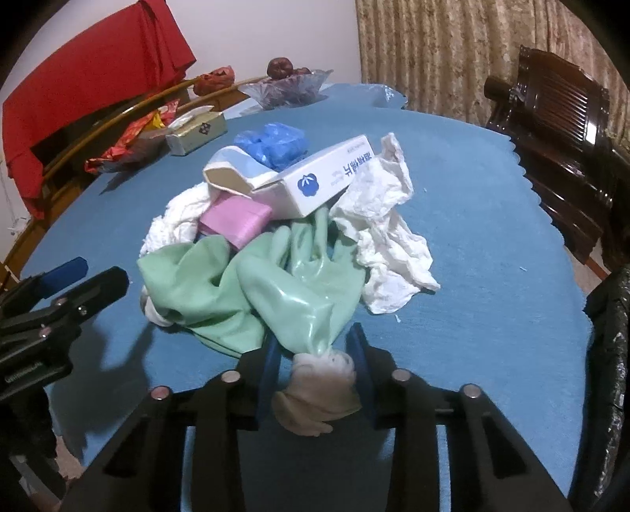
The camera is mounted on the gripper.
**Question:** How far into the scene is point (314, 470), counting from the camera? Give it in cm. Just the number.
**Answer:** 8.4

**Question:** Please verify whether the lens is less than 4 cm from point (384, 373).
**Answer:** no

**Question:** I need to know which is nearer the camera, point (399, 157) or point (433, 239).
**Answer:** point (399, 157)

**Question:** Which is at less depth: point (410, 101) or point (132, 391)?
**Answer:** point (132, 391)

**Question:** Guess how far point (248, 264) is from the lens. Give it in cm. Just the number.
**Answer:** 11.4

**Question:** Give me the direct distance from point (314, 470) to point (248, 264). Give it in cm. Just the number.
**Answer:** 10.6

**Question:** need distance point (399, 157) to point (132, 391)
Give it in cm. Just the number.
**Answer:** 23.6

